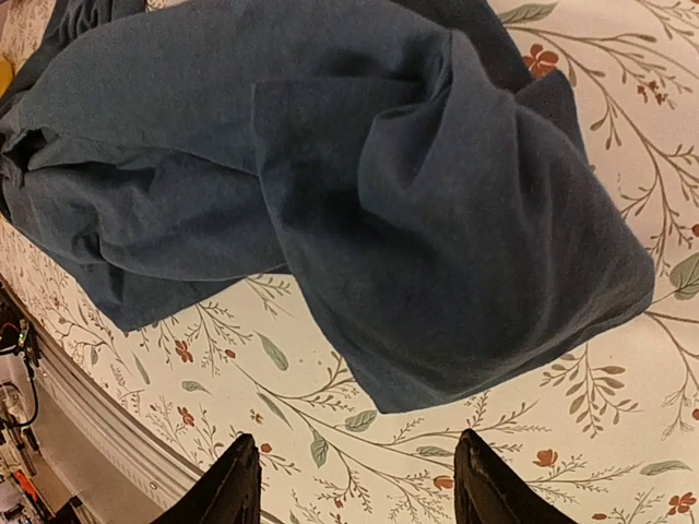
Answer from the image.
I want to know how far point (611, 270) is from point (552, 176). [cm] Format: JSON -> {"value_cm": 3.4}
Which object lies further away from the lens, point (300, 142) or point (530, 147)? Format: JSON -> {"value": "point (300, 142)"}
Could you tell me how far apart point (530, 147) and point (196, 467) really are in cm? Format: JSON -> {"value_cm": 33.5}
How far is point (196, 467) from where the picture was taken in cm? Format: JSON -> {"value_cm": 27.1}
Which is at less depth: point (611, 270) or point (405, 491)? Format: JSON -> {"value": "point (611, 270)"}
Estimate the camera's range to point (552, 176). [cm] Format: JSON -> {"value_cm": 8.1}
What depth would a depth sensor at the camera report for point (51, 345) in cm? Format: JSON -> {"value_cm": 38.2}
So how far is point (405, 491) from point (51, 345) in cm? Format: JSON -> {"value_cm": 48.0}
